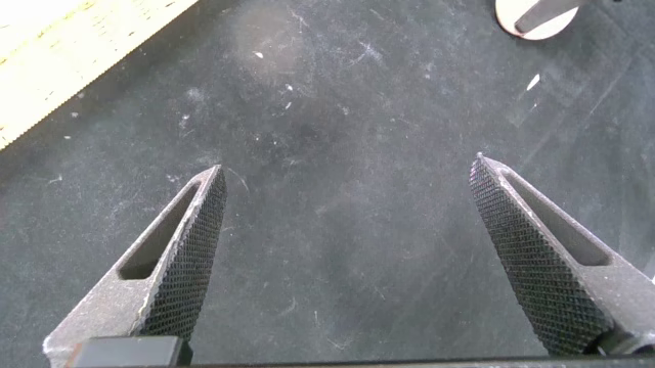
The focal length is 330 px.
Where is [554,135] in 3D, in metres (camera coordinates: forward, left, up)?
(0.314, -0.224, 0.045)

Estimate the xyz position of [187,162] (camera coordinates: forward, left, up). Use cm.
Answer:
(25.1, 10.1, 1.6)

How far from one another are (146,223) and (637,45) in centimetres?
51.3

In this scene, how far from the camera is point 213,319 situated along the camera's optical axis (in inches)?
9.17

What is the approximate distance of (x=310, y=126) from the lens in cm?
27.3

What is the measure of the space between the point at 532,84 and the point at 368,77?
0.552ft

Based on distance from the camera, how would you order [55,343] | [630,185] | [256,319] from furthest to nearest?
[630,185]
[256,319]
[55,343]

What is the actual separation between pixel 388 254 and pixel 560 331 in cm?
18.6

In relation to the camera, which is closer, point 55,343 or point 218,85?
point 55,343

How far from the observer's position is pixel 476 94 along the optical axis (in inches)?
12.11

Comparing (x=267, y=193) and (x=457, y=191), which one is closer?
(x=267, y=193)

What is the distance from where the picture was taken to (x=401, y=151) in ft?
0.930

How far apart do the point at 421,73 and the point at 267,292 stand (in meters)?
0.231

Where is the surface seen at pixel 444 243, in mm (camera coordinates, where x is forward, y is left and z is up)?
(274, -103, -51)

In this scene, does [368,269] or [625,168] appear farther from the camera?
[625,168]

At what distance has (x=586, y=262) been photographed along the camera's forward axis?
78 mm

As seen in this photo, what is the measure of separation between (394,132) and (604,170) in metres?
0.215

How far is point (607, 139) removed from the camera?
324 mm

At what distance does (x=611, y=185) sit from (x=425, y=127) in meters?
0.196

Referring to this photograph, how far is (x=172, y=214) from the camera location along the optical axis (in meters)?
0.096

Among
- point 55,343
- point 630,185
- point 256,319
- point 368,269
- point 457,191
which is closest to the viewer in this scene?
point 55,343

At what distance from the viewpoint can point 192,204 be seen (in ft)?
0.324

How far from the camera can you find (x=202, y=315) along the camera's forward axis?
0.232 m
